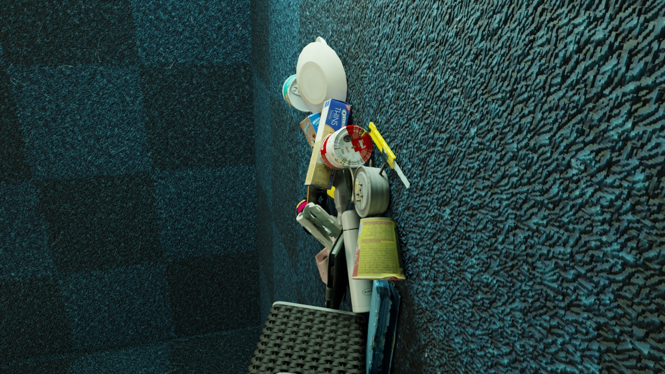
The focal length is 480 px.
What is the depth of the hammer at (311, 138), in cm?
133.6
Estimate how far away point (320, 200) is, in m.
1.369
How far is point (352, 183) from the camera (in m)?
1.113
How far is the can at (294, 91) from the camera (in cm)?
133.4
